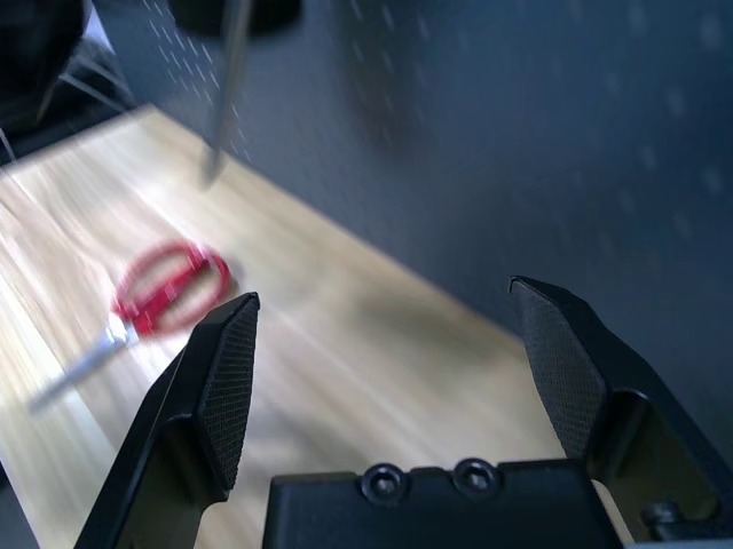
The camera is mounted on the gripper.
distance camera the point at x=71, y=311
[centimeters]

I'd estimate 33.6 cm.

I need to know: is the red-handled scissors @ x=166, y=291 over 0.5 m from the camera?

nope

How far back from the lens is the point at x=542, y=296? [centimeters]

Approximately 11.1 cm.

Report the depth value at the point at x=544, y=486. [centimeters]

Maybe 6.3 cm.

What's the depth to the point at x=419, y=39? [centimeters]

Roughly 22.2 cm.

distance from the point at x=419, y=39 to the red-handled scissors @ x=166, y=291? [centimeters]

Somewhere around 24.3 cm.

